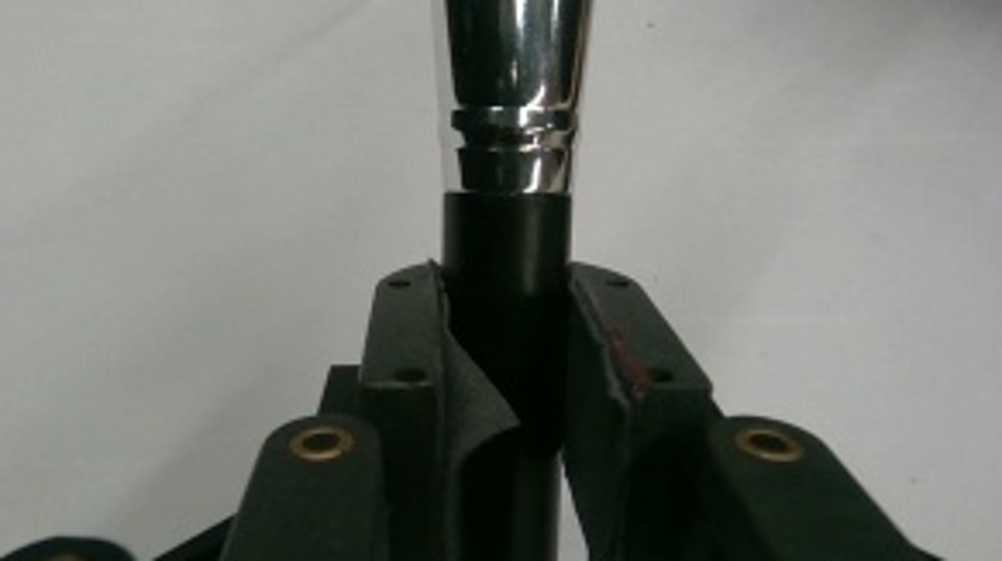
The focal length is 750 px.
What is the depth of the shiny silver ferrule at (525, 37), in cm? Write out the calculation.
Physical size ~ 1.6 cm
Edge pixels: (439, 37), (587, 37)
Size in pixels = 587 - 439 = 148 px
Depth = focal length * physical size / size in pixels = 750 * 1.6 / 148 = 8.1 cm
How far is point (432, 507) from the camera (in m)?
0.073
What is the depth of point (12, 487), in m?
0.167
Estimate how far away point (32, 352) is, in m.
0.181
